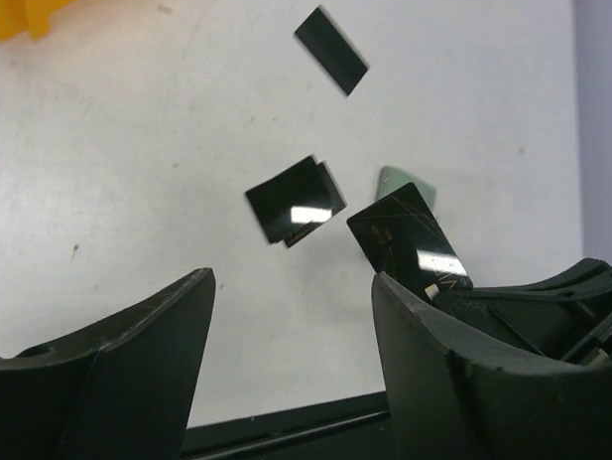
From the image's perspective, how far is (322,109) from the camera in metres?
0.40

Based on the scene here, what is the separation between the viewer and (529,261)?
582 mm

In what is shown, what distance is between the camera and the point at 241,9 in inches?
14.29

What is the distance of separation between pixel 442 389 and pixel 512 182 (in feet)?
1.91

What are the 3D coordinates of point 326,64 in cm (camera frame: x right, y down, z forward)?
(2.2, -17.4, 41.0)

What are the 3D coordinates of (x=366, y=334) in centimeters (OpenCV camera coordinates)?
(6.4, 11.0, 41.2)

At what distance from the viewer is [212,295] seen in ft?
0.50

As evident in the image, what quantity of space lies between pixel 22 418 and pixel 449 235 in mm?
491

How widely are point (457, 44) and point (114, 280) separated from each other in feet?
1.69

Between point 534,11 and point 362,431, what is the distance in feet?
2.28

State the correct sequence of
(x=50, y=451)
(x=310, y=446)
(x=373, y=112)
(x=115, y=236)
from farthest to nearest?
1. (x=373, y=112)
2. (x=310, y=446)
3. (x=115, y=236)
4. (x=50, y=451)

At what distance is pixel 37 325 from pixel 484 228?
0.51 metres

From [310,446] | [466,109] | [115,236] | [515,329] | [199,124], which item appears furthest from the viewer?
[466,109]

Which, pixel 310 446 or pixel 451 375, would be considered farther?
pixel 310 446

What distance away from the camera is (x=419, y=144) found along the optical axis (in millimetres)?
475

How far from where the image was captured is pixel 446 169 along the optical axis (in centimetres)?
49.8

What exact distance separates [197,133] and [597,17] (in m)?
0.80

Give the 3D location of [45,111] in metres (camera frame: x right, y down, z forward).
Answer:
(-0.186, -0.084, 0.276)

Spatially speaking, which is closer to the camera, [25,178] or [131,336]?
[131,336]

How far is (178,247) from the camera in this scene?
0.32 meters

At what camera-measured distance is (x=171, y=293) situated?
11.7cm

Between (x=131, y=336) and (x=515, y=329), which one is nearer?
(x=131, y=336)

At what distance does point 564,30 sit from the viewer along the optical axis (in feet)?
2.28
